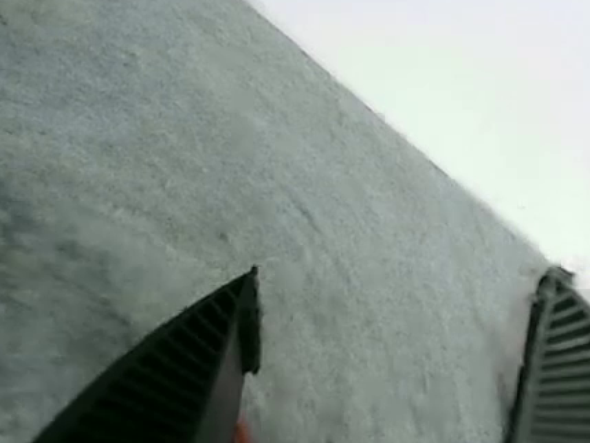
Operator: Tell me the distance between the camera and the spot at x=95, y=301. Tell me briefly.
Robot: 22.2 centimetres, roughly.
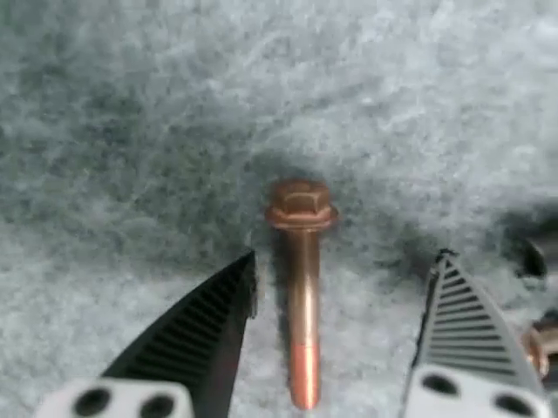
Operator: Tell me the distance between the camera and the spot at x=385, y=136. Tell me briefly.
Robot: 13.3 centimetres, roughly.
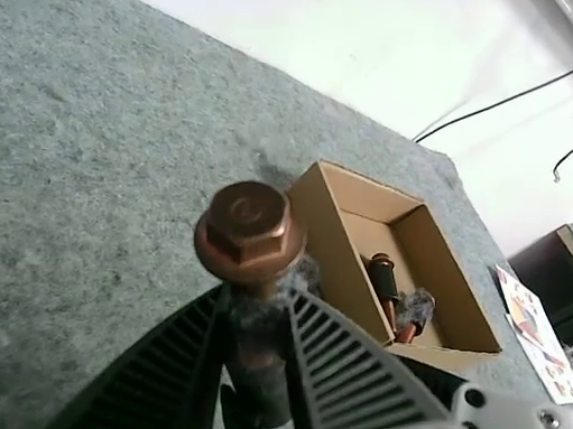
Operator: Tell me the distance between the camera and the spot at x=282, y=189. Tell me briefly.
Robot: 40.8 centimetres, roughly.
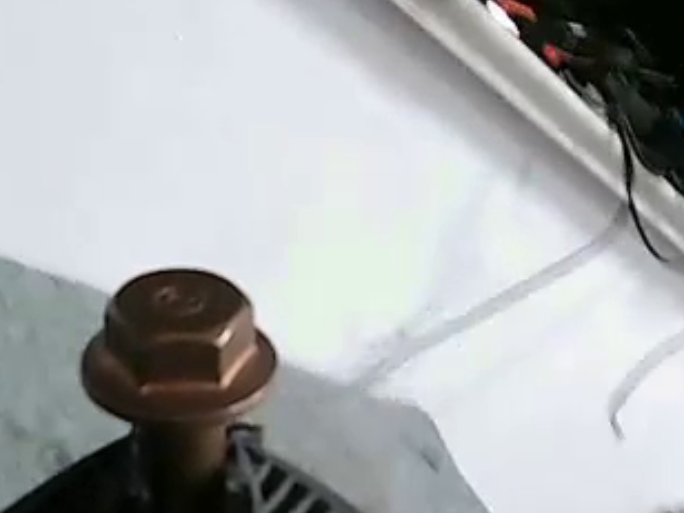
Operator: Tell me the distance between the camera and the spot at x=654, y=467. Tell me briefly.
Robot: 113.6 centimetres, roughly.
